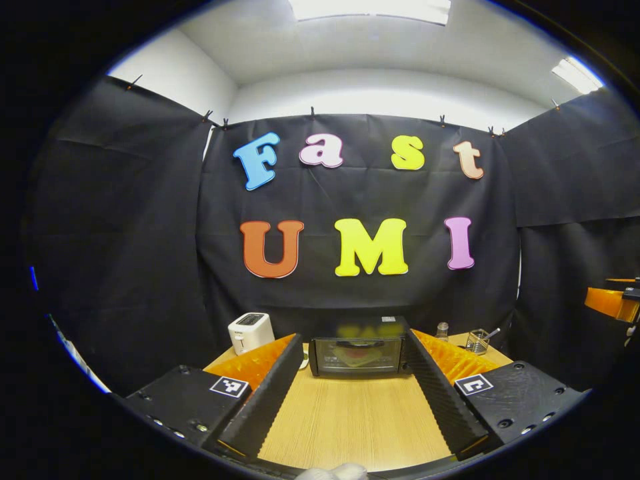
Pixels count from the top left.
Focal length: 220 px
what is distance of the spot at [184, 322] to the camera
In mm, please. ~757 mm
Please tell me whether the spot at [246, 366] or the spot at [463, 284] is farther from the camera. the spot at [463, 284]
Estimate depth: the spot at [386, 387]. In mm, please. ~468 mm
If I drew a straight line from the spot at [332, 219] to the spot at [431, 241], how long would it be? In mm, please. ~472 mm
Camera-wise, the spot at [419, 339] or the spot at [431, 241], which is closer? the spot at [419, 339]
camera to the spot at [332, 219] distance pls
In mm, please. ~951 mm
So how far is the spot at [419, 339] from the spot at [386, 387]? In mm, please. ~563 mm
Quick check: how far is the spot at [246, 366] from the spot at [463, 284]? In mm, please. ~1035 mm
